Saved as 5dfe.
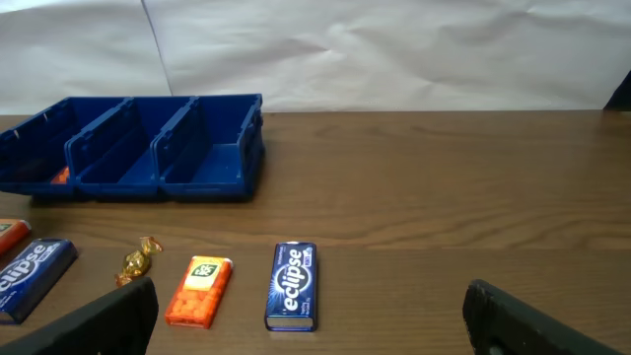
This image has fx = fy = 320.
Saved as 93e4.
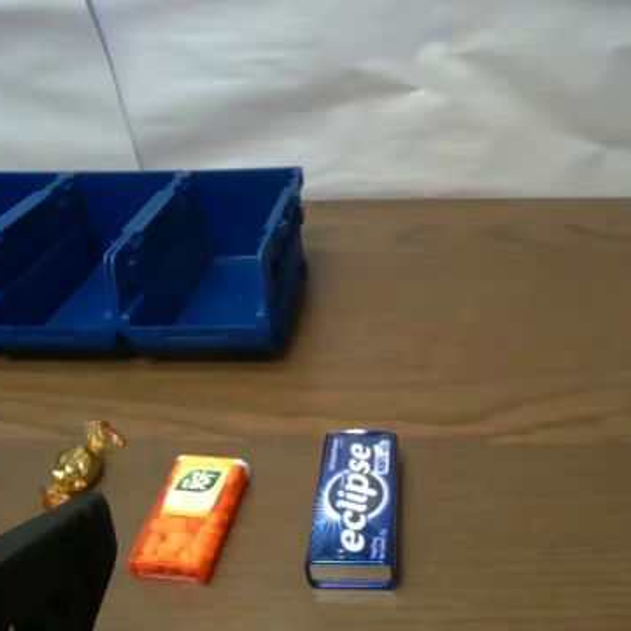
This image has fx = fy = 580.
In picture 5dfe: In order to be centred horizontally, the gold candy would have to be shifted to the right.
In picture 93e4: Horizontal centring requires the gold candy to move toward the right.
